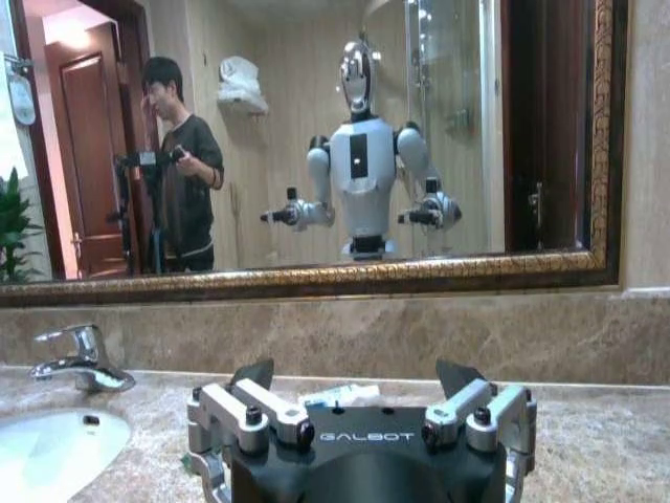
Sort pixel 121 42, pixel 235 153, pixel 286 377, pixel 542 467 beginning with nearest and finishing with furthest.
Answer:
pixel 542 467
pixel 286 377
pixel 121 42
pixel 235 153

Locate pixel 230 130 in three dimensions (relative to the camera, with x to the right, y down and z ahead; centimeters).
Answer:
(-87.0, -77.9, 275.7)

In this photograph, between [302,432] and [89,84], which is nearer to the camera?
[302,432]

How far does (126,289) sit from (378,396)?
628 mm

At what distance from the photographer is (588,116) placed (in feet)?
1.749

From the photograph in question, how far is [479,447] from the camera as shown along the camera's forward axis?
12.1 cm

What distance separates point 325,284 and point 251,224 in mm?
2517

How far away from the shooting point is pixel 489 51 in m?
2.040

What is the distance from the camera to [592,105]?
1.745 feet

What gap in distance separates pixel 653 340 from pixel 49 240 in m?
2.234

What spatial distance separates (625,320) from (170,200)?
1897 mm

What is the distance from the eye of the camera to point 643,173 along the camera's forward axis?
0.532 m

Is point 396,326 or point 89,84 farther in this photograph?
point 89,84

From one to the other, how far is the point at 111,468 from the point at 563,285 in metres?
0.768

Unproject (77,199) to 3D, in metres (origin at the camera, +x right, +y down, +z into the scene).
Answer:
(-1.828, -0.312, 2.379)

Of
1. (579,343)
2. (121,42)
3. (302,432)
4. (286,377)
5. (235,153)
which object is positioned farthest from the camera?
(235,153)

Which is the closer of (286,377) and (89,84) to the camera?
(286,377)

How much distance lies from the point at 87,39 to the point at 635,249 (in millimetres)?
2999

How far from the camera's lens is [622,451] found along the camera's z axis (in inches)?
17.72

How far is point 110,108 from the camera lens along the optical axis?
2279 mm

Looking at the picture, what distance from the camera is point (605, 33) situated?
51.8 cm

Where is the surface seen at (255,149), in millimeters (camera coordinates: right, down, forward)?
(-754, -752, 3125)

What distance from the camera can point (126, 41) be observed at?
7.358ft
